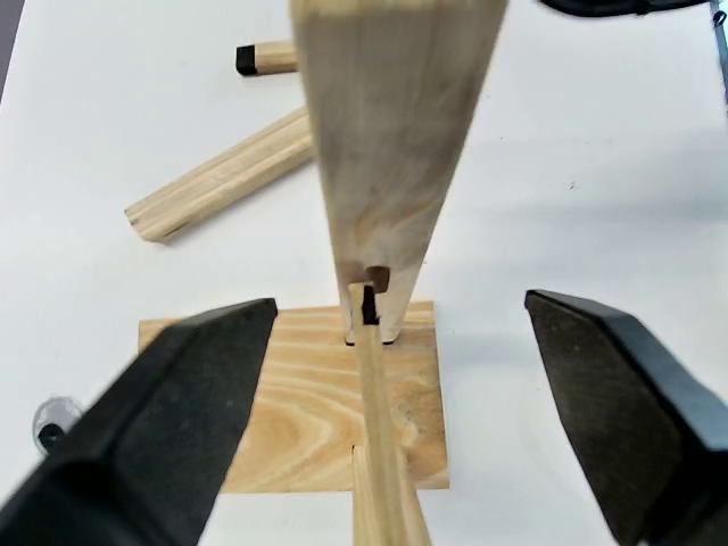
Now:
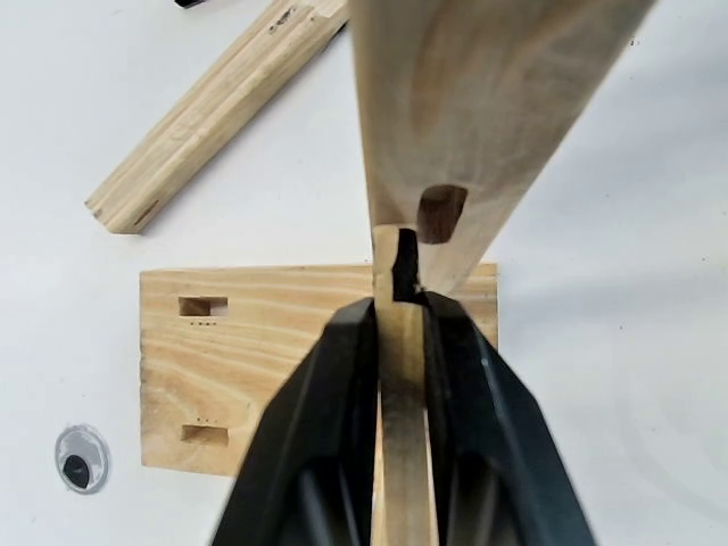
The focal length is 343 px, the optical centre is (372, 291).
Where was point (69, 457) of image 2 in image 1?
[47, 425]
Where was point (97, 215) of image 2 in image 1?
[133, 223]
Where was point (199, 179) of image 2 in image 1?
[228, 212]
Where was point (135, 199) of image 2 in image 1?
[172, 217]
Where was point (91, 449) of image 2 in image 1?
[71, 421]
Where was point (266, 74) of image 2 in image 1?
[302, 148]
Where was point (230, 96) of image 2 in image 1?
[269, 157]
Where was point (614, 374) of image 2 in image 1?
[518, 429]
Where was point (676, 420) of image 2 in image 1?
[558, 472]
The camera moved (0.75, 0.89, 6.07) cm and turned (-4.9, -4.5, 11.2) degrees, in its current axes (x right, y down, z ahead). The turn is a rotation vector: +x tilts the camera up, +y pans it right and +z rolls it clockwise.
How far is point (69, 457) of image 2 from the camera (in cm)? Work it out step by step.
Same point in image 1: (47, 425)
Lens distortion: small
Corrected for the turn = (47, 425) rotated by (4.9, 4.5, -11.2) degrees = (130, 437)
Disparity in x = 130 - 69 = 61 px
Pixels from centre = 130 - 372 = -242 px
Depth = (focal length * move right - pixels from centre * move ahead) / disparity = (343 * 0.75 - (-242) * 6.07) / 61 = (257.25 - (-1468.94)) / 61 = 1726.19 / 61 = 28.3 cm
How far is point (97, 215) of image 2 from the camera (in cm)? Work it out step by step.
Same point in image 1: (133, 223)
Lens distortion: small
Corrected for the turn = (133, 223) rotated by (4.9, 4.5, -11.2) degrees = (157, 240)
Disparity in x = 157 - 97 = 60 px
Pixels from centre = 157 - 372 = -215 px
Depth = (focal length * move right - pixels from centre * move ahead) / disparity = (343 * 0.75 - (-215) * 6.07) / 60 = (257.25 - (-1305.05)) / 60 = 1562.3 / 60 = 26.0 cm
